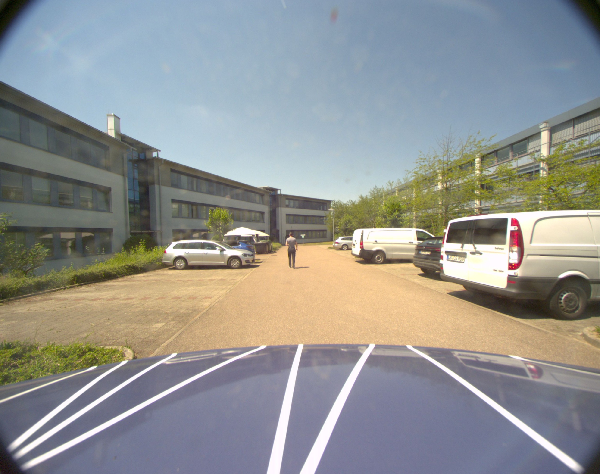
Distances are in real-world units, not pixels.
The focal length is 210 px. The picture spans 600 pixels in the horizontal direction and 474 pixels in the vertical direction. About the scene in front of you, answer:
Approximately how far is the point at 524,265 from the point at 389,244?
7.41 m

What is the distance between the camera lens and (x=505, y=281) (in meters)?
3.58

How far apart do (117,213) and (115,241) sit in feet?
7.18

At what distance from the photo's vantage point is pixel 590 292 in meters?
3.54

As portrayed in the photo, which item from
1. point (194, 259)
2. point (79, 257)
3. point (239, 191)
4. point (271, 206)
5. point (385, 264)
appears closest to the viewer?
point (194, 259)

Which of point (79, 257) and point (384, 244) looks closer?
point (384, 244)

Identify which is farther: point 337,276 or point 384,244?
point 384,244

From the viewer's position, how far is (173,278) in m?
8.88

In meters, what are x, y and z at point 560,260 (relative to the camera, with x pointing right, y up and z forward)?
(4.27, -0.34, 3.46)

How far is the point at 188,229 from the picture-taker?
24.0 metres

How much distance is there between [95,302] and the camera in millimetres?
5643

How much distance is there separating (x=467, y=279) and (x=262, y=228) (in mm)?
34329

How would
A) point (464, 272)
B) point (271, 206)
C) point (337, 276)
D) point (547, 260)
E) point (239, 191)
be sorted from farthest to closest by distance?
point (271, 206) → point (239, 191) → point (337, 276) → point (464, 272) → point (547, 260)

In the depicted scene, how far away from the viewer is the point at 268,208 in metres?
38.7

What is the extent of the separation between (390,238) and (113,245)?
803 inches

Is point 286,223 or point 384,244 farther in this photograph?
point 286,223

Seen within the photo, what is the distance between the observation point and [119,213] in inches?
681

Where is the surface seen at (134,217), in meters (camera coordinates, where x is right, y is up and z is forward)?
(-15.52, 2.06, 19.57)

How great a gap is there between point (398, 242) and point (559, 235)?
24.2 feet

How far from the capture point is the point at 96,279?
7549 millimetres

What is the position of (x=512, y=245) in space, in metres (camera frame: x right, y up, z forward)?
(3.58, -0.10, 3.57)

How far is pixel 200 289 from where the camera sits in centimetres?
701

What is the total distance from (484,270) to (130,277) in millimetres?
11887
